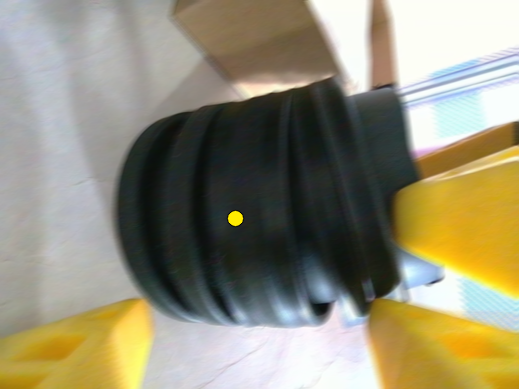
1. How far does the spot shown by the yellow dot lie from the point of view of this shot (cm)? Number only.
8.9
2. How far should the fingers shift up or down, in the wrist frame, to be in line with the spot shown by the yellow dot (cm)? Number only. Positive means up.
+2.8
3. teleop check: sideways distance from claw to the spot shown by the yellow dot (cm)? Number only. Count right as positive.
-0.6
